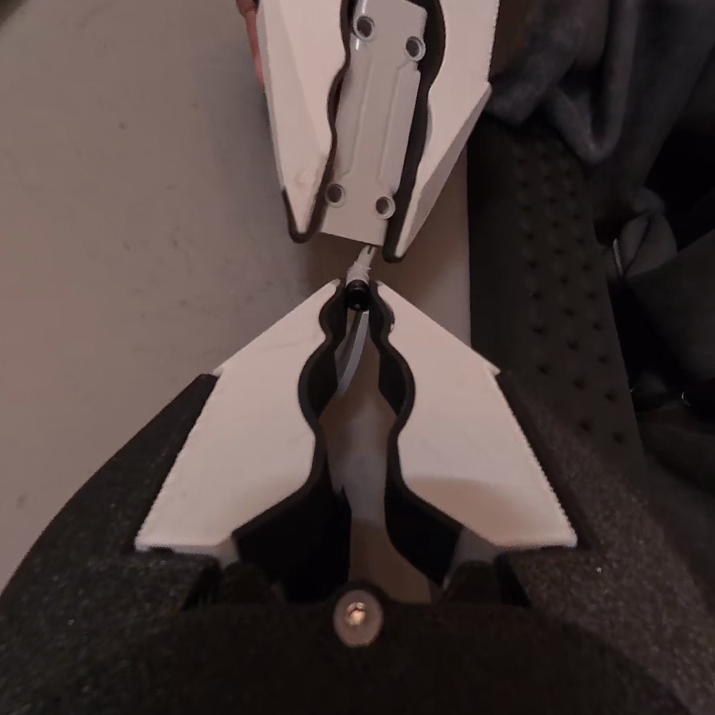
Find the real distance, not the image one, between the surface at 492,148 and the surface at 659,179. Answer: 7.9 in
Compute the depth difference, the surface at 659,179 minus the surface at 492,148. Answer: The surface at 659,179 sits 3.7 in further back.
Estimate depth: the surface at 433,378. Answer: Depth: 3.7 in.
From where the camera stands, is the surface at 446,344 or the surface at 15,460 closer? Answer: The surface at 446,344 is closer.
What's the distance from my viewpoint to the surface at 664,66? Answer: 11.3 in or so.
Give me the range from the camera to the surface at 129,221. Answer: Looks like 6.4 in.
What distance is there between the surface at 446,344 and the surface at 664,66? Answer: Close to 12.9 in.
